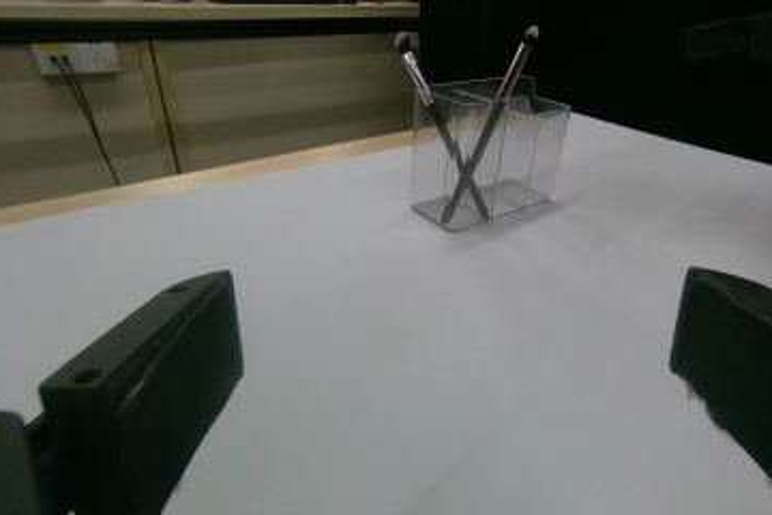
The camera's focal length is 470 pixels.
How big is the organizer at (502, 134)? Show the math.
True size ≈ 12.1 cm
Edge pixels: (491, 80), (491, 217)
Size in pixels = 217 - 80 = 137 px
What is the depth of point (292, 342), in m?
0.253
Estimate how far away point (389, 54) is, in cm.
174.1
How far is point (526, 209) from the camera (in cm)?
41.3
